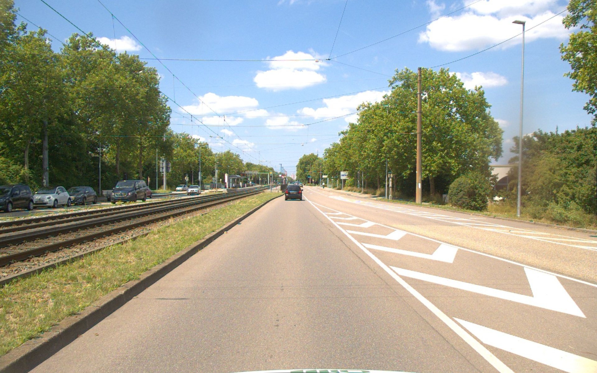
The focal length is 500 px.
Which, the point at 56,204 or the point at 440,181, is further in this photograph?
the point at 440,181

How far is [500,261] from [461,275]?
2357mm

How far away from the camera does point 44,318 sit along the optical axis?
17.1 feet

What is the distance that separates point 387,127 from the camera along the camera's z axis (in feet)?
181

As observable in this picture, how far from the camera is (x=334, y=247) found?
12.9 m

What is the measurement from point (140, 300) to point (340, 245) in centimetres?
726

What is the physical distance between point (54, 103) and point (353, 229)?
37068 millimetres

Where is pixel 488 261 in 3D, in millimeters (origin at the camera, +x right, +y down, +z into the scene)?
(3997, 1596, 10806)

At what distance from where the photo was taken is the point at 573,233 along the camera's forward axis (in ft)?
62.9

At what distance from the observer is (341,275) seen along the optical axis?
8752 millimetres

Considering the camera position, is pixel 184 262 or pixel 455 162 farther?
pixel 455 162

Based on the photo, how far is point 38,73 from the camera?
4250cm

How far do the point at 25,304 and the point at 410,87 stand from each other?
174ft

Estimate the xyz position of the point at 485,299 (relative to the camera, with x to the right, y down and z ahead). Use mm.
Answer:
(2530, 1536, 6971)

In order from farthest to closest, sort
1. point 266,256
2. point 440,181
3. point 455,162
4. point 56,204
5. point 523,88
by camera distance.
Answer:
point 440,181, point 455,162, point 56,204, point 523,88, point 266,256

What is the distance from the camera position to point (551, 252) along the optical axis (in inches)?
498

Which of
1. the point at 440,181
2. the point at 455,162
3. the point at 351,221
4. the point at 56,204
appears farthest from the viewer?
the point at 440,181

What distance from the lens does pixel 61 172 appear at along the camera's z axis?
51001 mm

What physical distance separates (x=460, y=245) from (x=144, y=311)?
32.1 feet

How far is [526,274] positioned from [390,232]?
27.1ft

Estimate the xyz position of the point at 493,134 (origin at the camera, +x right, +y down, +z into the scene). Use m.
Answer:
(19.99, -4.92, 52.70)

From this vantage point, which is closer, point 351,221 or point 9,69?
point 351,221

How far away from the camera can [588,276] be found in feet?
30.1
